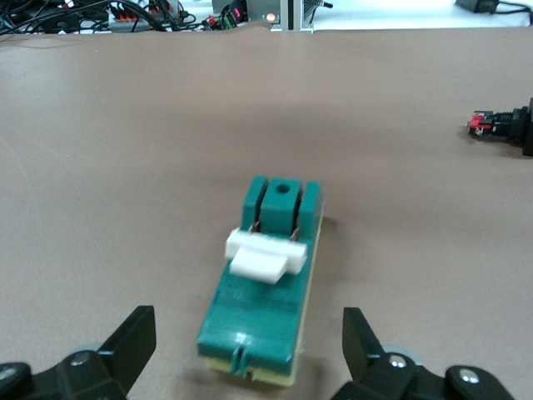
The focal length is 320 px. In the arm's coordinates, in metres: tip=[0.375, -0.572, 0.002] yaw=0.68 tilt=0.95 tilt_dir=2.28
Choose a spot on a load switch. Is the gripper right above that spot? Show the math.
Load switch: pixel (262, 292)
Where the gripper would land: (248, 325)
Offset right in the picture: about 0.008 m
Offset up in the picture: about 0.008 m
Picture right, in the arm's axes = (cos(yaw), sin(yaw)) = (cos(0.68), sin(0.68)) = (0.778, 0.629)
Picture up, in the arm's axes = (-sin(yaw), cos(yaw)) = (-0.629, 0.778)
Move = offset right * picture right + offset up * picture up = 0.008 * (0.778, 0.629) + 0.008 * (-0.629, 0.778) = (0.001, 0.011) m
Goal = tip + move = (0.375, -0.572) + (0.001, 0.011) = (0.376, -0.561) m
Distance to move = sqrt(0.001^2 + 0.011^2) = 0.011 m
Lined up (within 0.02 m)? 0.011 < 0.02, so yes
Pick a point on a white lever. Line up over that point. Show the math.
White lever: pixel (264, 255)
Where the gripper would land: (248, 325)
Offset right in the picture: about 0.010 m
Offset up in the picture: about 0.019 m
Picture right, in the arm's axes = (cos(yaw), sin(yaw)) = (cos(0.68), sin(0.68)) = (0.778, 0.629)
Picture up, in the arm's axes = (-sin(yaw), cos(yaw)) = (-0.629, 0.778)
Move = offset right * picture right + offset up * picture up = 0.010 * (0.778, 0.629) + 0.019 * (-0.629, 0.778) = (-0.004, 0.021) m
Goal = tip + move = (0.375, -0.572) + (-0.004, 0.021) = (0.371, -0.551) m
Distance to move = sqrt((-0.004)^2 + 0.021^2) = 0.021 m
Lined up before the move (within 0.02 m)? 0.021 >= 0.02, so no
